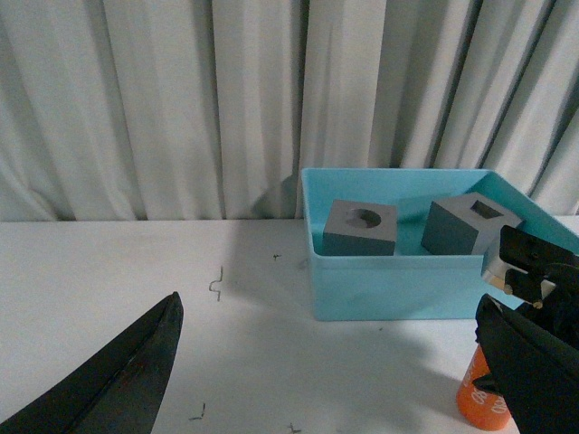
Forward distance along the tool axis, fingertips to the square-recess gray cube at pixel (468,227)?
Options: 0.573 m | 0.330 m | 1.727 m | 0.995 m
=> 0.330 m
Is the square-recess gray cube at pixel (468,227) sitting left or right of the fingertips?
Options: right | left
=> right
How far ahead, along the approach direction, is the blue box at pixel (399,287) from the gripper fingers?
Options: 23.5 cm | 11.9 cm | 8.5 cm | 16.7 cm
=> 23.5 cm
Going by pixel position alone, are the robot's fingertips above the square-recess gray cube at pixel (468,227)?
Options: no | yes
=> no
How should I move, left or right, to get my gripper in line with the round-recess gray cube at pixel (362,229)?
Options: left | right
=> right
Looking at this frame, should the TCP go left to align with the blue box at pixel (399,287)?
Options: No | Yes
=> No
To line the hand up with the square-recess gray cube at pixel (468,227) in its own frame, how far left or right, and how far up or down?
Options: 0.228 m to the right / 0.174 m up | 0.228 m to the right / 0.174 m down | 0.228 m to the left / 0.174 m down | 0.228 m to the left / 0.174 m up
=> 0.228 m to the right / 0.174 m down
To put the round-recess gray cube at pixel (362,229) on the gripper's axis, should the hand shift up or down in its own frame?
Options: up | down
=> down
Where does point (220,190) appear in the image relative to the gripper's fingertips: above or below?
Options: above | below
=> above
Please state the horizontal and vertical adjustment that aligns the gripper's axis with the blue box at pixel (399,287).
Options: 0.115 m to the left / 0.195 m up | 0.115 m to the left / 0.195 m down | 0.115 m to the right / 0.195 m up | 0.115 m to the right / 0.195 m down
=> 0.115 m to the right / 0.195 m down
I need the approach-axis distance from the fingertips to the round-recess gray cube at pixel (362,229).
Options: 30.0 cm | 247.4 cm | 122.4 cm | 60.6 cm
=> 30.0 cm
